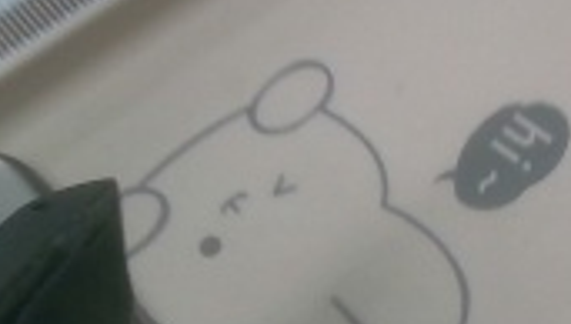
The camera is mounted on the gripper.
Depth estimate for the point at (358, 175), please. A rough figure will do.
16 centimetres
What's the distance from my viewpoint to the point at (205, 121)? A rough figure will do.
17 centimetres
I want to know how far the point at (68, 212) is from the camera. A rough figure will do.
9 centimetres
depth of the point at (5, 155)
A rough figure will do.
16 centimetres
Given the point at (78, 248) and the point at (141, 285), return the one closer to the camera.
The point at (78, 248)
